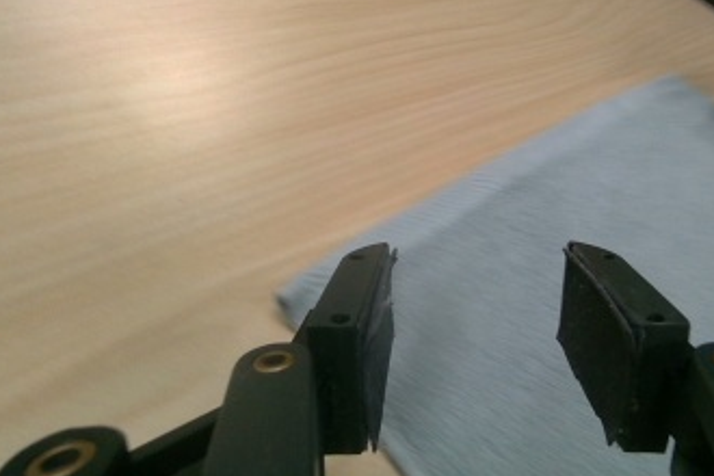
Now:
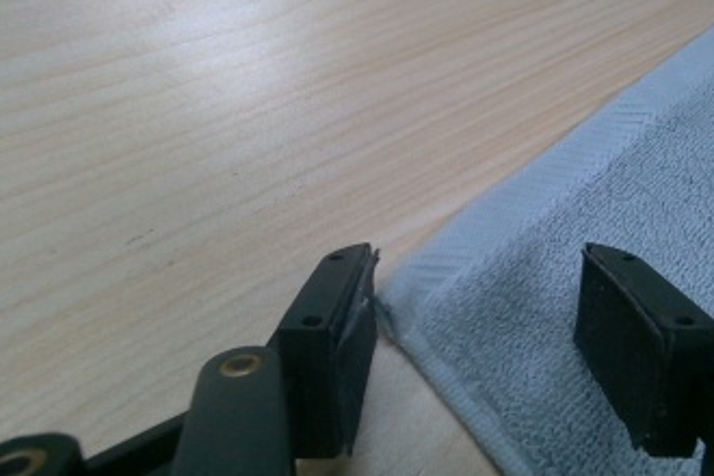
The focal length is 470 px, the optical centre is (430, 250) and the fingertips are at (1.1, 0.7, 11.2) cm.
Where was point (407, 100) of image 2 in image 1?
[320, 157]
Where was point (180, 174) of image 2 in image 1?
[139, 197]
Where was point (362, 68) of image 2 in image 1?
[287, 131]
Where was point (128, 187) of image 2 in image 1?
[99, 204]
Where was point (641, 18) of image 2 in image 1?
[507, 110]
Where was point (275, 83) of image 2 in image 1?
[220, 137]
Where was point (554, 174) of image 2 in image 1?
[421, 218]
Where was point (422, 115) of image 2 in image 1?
[331, 169]
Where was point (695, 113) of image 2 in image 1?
[530, 183]
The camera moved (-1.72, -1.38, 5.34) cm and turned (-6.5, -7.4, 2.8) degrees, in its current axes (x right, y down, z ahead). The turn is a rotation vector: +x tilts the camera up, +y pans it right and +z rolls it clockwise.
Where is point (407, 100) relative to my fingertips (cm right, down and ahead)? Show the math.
Match in image 1: (320, 157)
Lens distortion: small
With the camera's turn undone = (320, 157) rotated by (6.5, 7.4, -2.8) degrees = (375, 107)
Disparity in x = 375 - 407 = -32 px
Pixels from centre = 375 - 430 = -55 px
Depth = (focal length * move right - pixels from centre * move ahead) / disparity = (470 * (-1.72) - (-55) * 5.34) / (-32) = (-808.4 - (-293.7)) / (-32) = -514.7 / (-32) = 16.1 cm
Right of the camera = (x - centre x) * depth / focal length = (407 - 430) * 16.1 / 470 = -0.8 cm
Down from the camera = (y - centre y) * depth / focal length = (100 - 250) * 16.1 / 470 = -5.1 cm
From the fingertips = (right, down, depth) - fingertips = (-0.8, -5.1, 16.1) - (1.1, 0.7, 11.2) = (-1.9, -5.8, 4.9) cm
Between the fingers? no
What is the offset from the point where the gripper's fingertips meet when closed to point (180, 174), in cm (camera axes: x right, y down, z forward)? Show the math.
Match in image 1: (139, 197)
Lens distortion: small
With the camera's turn undone = (139, 197) rotated by (6.5, 7.4, -2.8) degrees = (210, 160)
Disparity in x = 210 - 180 = 30 px
Pixels from centre = 210 - 430 = -220 px
Depth = (focal length * move right - pixels from centre * move ahead) / disparity = (470 * (-1.72) - (-220) * 5.34) / 30 = (-808.4 - (-1174.8)) / 30 = 366.4 / 30 = 12.2 cm
Right of the camera = (x - centre x) * depth / focal length = (180 - 430) * 12.2 / 470 = -6.5 cm
Down from the camera = (y - centre y) * depth / focal length = (174 - 250) * 12.2 / 470 = -2.0 cm
From the fingertips = (right, down, depth) - fingertips = (-6.5, -2.0, 12.2) - (1.1, 0.7, 11.2) = (-7.6, -2.7, 1.0) cm
Between the fingers? no
